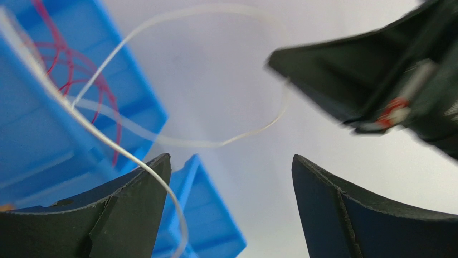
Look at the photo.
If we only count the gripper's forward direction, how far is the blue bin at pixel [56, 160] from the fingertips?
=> 0.7cm
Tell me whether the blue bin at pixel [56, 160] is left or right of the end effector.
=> Left
